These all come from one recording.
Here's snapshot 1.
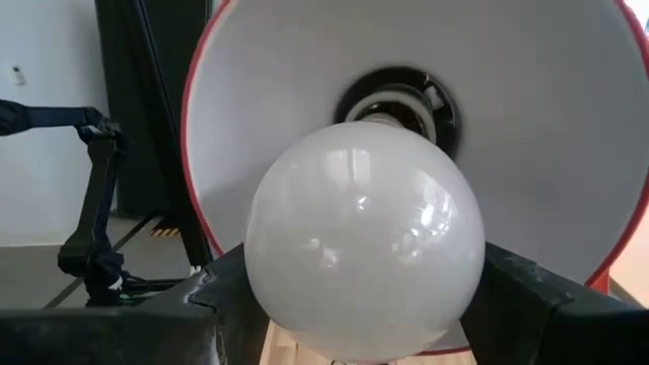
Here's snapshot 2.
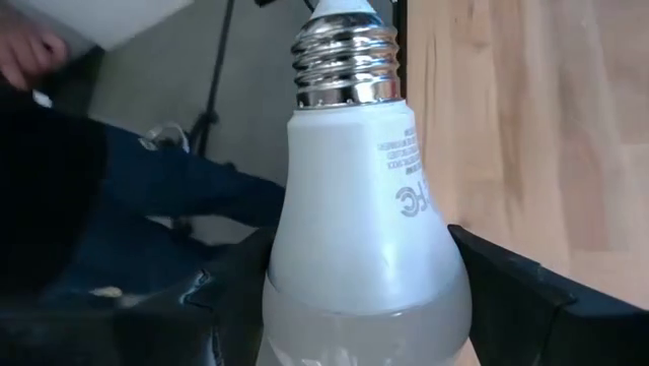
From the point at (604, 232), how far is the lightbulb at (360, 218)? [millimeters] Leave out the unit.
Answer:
291
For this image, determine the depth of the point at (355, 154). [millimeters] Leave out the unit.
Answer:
72
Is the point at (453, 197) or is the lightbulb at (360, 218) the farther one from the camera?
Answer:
point at (453, 197)
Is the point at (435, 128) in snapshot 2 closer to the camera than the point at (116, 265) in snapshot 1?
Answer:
Yes
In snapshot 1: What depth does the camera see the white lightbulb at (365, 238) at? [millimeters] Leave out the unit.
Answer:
68
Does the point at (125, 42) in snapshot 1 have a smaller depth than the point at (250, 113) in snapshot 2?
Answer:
Yes
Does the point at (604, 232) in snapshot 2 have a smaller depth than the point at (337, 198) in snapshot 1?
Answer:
No
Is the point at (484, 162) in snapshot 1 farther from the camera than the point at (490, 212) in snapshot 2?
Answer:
No
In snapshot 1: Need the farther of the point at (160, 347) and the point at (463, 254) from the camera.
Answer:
point at (463, 254)
